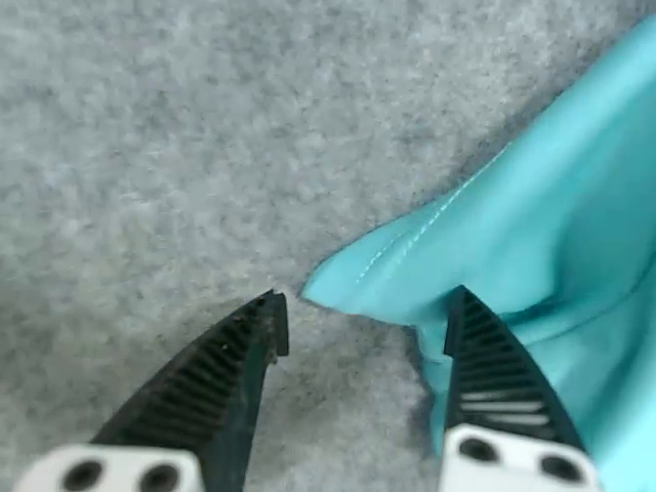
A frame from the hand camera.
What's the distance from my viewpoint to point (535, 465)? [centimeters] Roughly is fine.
7

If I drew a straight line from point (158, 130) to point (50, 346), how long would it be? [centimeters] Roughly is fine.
7

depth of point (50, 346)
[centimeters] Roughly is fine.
14

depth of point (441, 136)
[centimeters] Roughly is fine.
13

